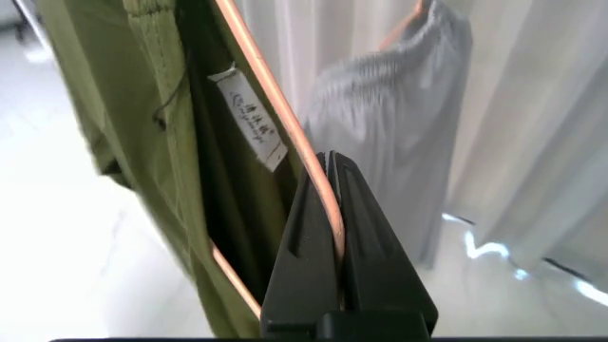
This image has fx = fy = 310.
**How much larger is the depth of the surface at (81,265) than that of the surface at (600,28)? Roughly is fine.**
59 cm

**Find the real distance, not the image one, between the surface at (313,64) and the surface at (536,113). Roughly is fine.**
81 cm

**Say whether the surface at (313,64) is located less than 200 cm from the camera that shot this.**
Yes

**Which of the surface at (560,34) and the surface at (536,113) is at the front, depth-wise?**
The surface at (560,34)

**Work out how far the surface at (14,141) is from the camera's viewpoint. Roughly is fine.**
186 cm

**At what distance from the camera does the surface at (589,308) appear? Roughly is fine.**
108 cm

